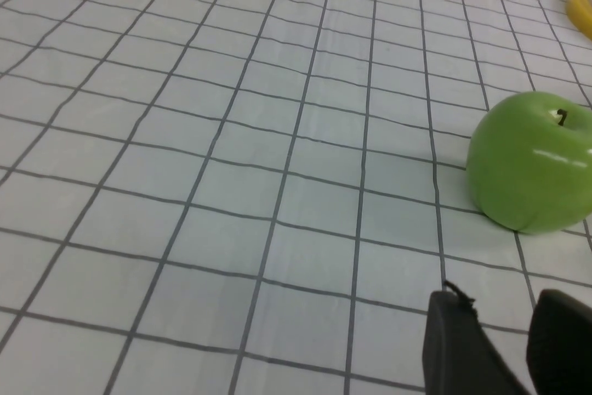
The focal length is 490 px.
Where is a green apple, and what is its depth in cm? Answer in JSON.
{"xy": [543, 155], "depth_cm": 25.7}
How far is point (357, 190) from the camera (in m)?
0.298
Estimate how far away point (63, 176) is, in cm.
26.4
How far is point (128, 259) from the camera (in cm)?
23.5
